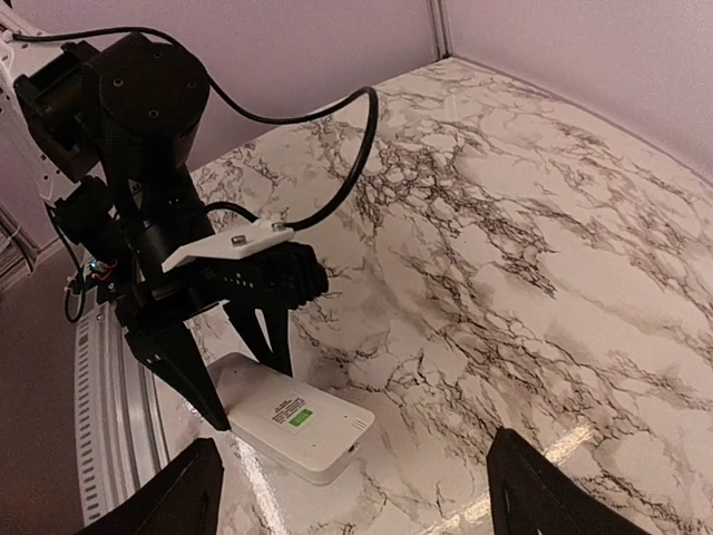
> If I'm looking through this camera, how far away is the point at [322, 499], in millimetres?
about 254 mm
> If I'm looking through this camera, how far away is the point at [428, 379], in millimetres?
about 301 mm
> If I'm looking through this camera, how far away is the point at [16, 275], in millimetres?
about 617 mm
